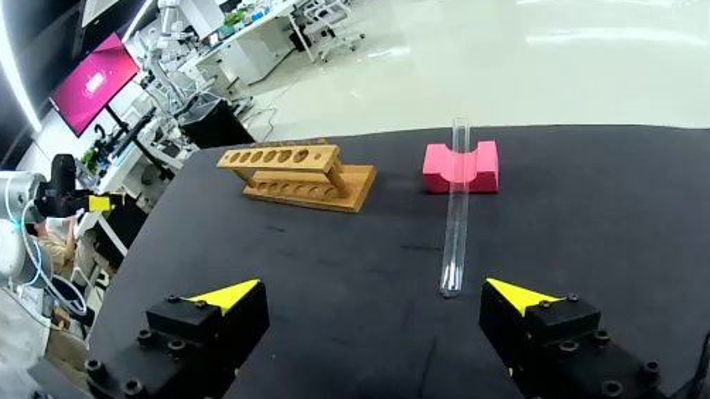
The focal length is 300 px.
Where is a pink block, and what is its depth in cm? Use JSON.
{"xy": [480, 164], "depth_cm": 30.0}
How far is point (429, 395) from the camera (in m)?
0.20
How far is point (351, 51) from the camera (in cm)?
298.5
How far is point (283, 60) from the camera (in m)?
3.82
